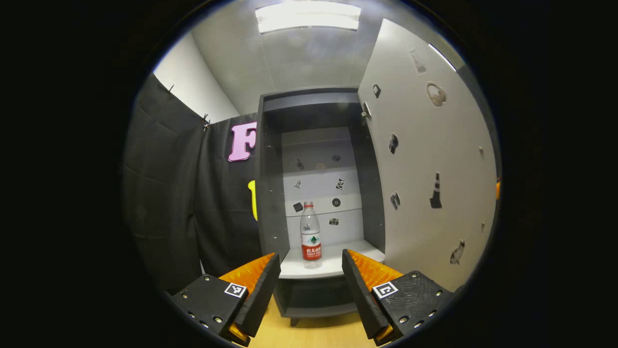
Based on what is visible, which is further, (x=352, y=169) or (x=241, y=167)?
(x=241, y=167)

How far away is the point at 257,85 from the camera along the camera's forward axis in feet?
7.908

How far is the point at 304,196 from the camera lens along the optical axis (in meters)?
0.731

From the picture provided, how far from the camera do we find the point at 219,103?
2264mm

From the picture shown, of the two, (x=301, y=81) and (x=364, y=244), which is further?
(x=301, y=81)

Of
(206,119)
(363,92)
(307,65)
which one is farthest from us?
(307,65)

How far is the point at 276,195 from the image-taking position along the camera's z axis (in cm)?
59.9

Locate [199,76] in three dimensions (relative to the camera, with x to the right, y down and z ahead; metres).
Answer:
(-1.800, -1.808, 1.599)

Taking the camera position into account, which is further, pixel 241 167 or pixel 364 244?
pixel 241 167

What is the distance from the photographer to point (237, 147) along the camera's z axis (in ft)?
3.734

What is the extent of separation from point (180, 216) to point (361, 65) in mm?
3219

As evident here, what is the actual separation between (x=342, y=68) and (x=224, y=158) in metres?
2.423

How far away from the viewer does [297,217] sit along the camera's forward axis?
70.2 cm

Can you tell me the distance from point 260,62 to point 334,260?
297.2cm

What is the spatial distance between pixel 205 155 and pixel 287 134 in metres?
0.852

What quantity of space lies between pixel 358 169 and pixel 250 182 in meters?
0.695

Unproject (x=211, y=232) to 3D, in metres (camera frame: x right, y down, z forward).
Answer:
(-0.697, 0.467, 0.893)

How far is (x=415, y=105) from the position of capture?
0.721ft

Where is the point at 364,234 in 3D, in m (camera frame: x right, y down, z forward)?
(0.253, 0.313, 0.639)

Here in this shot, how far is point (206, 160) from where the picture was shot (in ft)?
3.685

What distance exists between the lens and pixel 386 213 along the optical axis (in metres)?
0.404

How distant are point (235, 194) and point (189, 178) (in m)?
0.512

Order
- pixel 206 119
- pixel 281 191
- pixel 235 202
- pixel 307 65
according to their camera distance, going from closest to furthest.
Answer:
1. pixel 281 191
2. pixel 235 202
3. pixel 206 119
4. pixel 307 65
